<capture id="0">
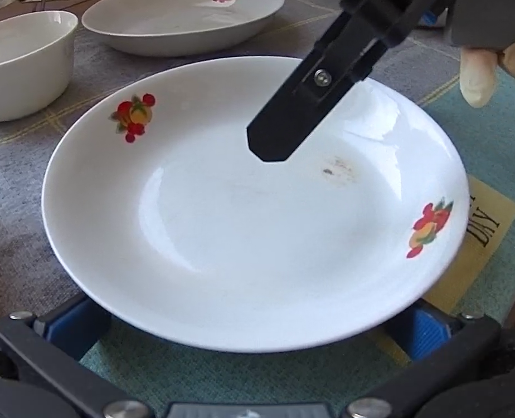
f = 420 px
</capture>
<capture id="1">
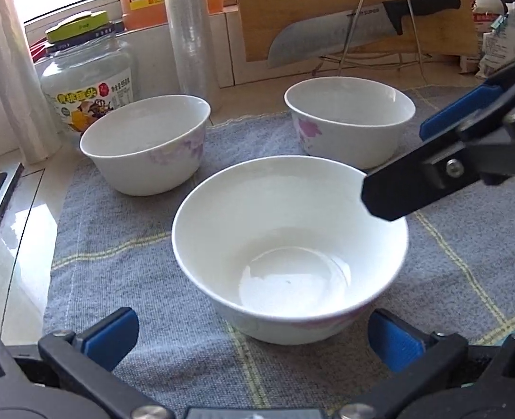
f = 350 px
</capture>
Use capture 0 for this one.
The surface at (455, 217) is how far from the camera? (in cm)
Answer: 13.6
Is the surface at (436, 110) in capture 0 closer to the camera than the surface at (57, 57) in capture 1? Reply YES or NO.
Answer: YES
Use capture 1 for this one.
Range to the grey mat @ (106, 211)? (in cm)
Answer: 26.8
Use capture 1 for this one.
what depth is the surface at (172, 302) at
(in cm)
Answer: 19.5
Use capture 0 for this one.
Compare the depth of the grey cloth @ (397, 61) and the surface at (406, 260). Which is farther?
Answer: grey cloth @ (397, 61)
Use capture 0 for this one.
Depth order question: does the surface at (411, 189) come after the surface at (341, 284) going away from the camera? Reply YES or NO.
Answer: YES
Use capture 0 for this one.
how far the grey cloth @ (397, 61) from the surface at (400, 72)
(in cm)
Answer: 2.0
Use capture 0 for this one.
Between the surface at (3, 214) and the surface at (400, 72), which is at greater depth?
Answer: surface at (400, 72)
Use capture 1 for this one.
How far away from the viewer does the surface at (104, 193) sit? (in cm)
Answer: 28.6
